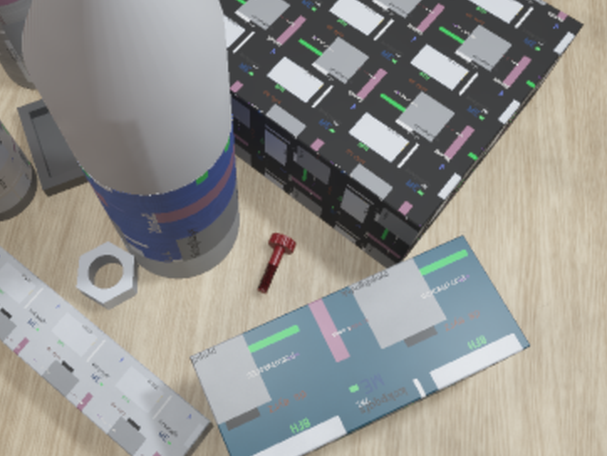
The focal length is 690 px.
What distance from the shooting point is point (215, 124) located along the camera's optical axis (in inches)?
12.77

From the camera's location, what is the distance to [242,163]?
0.526 metres

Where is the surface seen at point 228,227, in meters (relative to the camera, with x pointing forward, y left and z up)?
(0.457, 0.050, 0.001)

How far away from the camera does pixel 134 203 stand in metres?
0.358

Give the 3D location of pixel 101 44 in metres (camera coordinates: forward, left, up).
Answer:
(0.251, 0.076, 0.069)

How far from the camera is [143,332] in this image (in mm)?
477

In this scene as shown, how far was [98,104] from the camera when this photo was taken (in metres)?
0.269

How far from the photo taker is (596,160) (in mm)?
543

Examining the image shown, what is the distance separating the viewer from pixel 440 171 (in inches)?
16.84

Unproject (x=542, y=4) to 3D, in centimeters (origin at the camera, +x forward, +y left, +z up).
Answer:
(47.5, -15.8, 15.0)

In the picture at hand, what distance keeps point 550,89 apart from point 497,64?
127 mm

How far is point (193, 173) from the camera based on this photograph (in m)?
0.344

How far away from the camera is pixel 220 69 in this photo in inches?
11.65
